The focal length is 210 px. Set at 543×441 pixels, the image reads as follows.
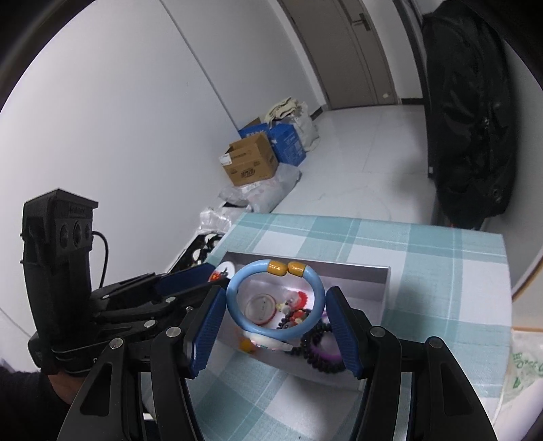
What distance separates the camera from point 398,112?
145.0 cm

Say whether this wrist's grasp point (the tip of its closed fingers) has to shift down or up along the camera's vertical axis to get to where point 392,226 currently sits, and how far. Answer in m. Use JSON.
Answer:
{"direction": "up", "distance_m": 0.048}

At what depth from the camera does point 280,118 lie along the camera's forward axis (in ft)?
4.048

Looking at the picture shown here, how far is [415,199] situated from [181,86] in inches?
52.33

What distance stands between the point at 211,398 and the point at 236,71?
5.431 ft

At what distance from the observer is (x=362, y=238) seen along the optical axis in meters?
0.250

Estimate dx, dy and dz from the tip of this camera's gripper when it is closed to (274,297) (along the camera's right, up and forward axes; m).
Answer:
(-0.004, -0.036, 0.111)

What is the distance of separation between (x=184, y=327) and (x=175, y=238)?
1.069 meters

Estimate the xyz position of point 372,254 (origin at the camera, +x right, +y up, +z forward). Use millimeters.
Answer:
(113, -23, 228)

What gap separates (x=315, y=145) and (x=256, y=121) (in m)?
0.490

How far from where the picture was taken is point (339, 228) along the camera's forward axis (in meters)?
0.279

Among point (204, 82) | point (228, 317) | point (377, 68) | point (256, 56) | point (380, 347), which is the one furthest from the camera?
point (377, 68)

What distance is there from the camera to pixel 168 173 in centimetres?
93.5

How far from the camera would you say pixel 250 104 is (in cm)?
128.0

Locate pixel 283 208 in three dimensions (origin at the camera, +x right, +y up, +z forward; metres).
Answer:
(0.035, 0.142, 1.095)

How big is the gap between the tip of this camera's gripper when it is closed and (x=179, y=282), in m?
0.092

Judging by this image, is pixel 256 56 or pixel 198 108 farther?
pixel 256 56

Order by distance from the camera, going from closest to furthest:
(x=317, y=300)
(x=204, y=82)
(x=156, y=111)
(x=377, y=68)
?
(x=317, y=300) → (x=156, y=111) → (x=204, y=82) → (x=377, y=68)

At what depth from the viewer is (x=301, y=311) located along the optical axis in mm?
203

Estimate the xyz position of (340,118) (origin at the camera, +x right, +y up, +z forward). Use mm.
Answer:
(627, 1154, 1764)

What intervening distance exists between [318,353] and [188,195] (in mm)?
1077

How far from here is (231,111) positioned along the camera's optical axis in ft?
3.854

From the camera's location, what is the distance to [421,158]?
919 millimetres

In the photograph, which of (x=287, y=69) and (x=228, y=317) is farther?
(x=287, y=69)

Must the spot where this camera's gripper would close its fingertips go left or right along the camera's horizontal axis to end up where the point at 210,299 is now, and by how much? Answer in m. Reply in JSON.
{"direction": "left", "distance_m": 0.035}

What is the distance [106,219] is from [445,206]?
119.0 centimetres

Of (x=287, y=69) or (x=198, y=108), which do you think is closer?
(x=198, y=108)
